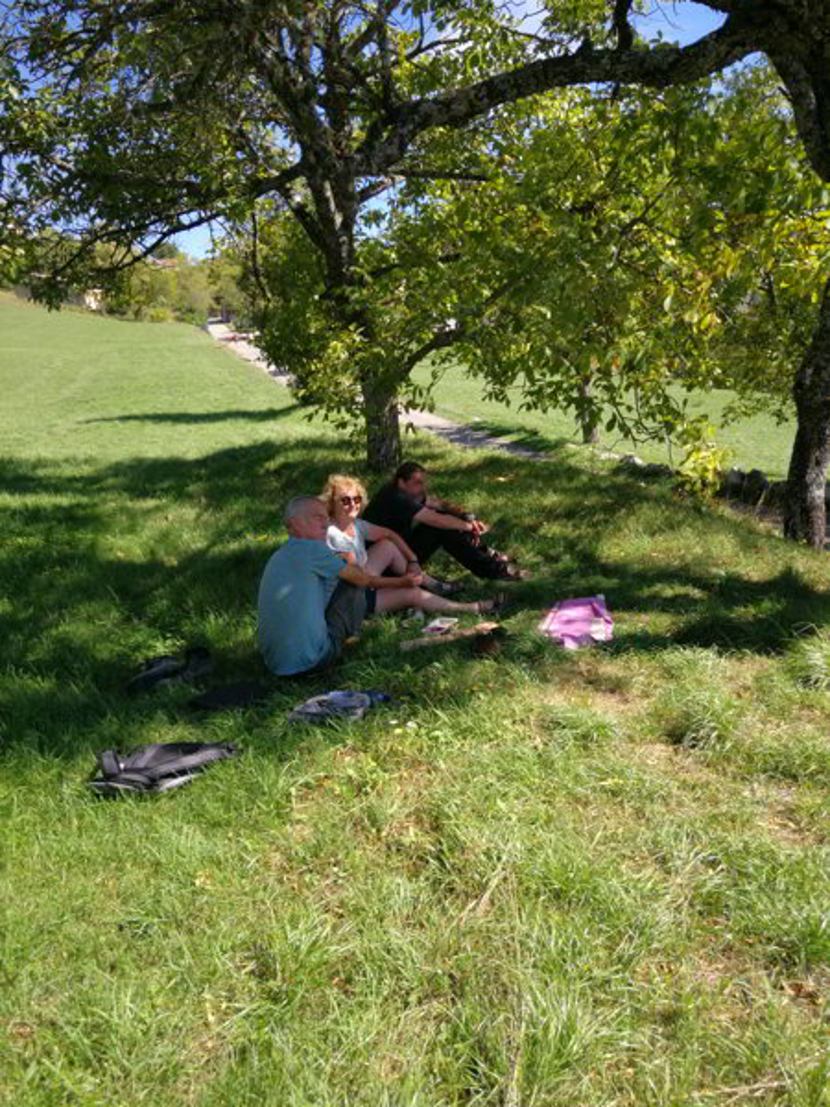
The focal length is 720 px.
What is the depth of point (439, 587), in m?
6.035
